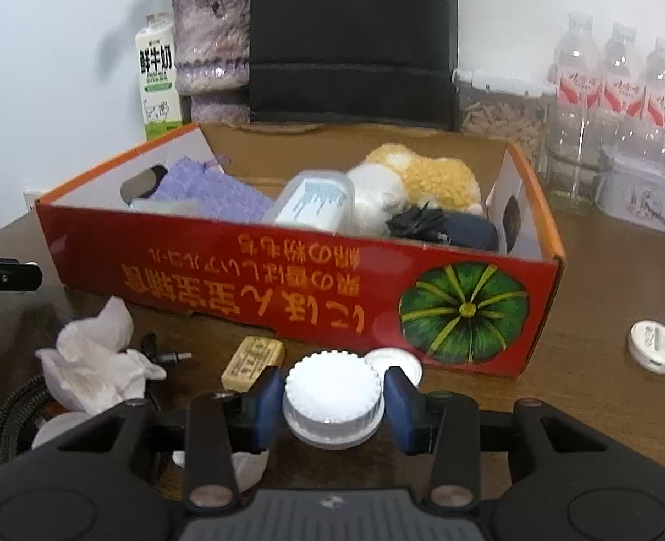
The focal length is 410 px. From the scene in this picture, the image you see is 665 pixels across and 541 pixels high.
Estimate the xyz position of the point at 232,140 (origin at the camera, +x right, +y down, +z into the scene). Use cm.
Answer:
(-10.8, -14.0, 41.9)

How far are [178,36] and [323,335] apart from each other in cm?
49.6

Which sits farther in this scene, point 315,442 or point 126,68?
point 126,68

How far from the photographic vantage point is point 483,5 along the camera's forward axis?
0.431m

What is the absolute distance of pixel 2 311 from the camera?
9.67 inches

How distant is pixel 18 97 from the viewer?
0.851 m

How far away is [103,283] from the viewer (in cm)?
25.1

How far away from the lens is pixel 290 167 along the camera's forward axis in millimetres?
418

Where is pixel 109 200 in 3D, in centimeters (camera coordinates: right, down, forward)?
(-18.4, -5.8, 29.9)

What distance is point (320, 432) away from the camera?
0.128 m

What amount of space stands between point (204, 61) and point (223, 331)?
419mm

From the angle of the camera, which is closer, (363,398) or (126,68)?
(363,398)

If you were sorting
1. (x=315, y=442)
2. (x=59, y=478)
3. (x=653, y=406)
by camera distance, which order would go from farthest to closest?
(x=653, y=406) > (x=315, y=442) > (x=59, y=478)

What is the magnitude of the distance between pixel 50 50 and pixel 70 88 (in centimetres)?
14.0

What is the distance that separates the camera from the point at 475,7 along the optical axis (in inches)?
17.20

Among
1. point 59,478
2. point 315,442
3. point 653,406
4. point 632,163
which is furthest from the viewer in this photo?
point 632,163

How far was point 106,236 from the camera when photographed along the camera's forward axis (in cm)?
22.1

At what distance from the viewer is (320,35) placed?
16.98 inches

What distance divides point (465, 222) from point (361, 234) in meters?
0.075

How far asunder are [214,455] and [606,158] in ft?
1.539

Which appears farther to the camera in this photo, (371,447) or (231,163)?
(231,163)

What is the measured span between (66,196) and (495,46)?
0.520m

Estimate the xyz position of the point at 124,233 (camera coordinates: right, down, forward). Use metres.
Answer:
(-0.121, -0.022, 0.215)
